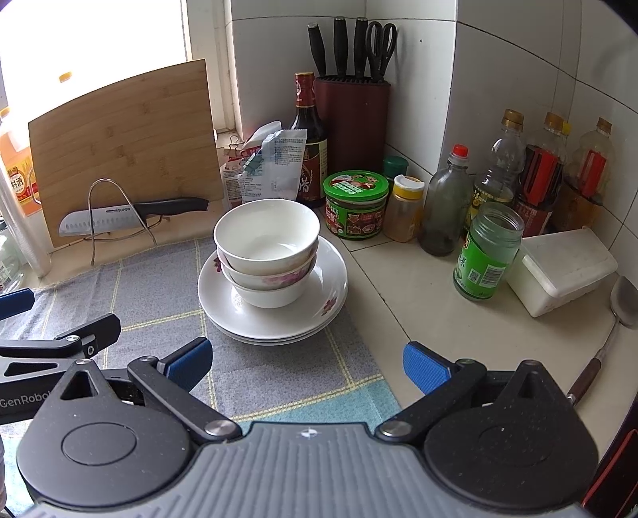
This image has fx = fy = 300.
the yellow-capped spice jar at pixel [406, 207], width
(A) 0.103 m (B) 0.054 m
(B)
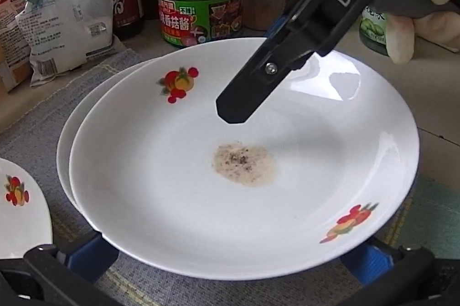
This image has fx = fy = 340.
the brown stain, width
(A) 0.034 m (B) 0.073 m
(A)
